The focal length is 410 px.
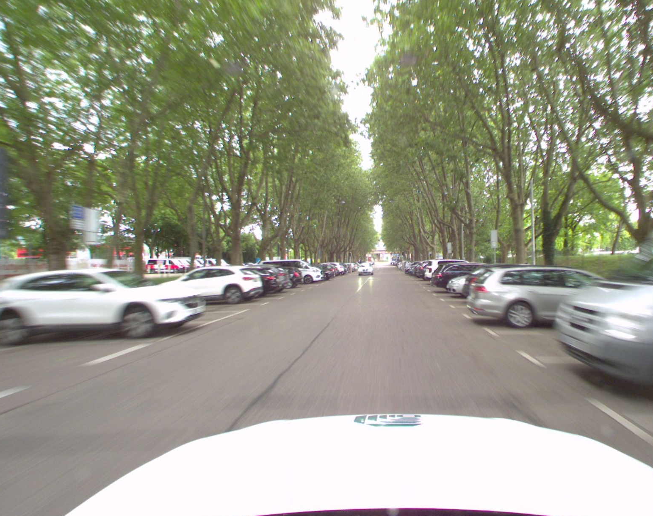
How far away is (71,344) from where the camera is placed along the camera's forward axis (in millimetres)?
9660

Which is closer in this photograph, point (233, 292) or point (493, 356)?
point (493, 356)

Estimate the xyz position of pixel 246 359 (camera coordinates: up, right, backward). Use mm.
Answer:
(-1603, -1231, -6821)

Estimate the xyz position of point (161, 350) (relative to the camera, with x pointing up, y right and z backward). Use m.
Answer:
(-1.69, -2.99, -8.13)

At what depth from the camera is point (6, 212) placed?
14063mm

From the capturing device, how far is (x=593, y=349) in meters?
4.27

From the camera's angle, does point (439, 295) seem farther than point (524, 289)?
Yes

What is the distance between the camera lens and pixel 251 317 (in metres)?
12.5

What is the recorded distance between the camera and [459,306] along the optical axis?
13.1m

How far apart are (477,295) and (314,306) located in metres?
6.58

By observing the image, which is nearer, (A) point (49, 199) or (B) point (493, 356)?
(B) point (493, 356)

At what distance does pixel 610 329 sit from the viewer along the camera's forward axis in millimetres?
4220

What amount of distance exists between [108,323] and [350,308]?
669 cm

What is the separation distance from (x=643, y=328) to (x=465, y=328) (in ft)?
16.3

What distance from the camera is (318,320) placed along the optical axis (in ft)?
36.3

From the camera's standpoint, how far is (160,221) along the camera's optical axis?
65881 mm

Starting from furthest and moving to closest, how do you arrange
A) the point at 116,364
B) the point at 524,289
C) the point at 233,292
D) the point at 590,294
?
the point at 233,292
the point at 524,289
the point at 116,364
the point at 590,294

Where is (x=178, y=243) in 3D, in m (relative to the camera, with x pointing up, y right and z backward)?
(2.57, -26.90, -81.11)

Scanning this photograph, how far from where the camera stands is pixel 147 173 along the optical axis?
103 feet

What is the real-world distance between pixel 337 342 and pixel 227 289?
10677 millimetres

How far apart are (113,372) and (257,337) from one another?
2903mm

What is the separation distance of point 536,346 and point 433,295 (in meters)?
11.2

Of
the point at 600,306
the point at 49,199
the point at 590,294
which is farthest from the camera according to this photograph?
the point at 49,199
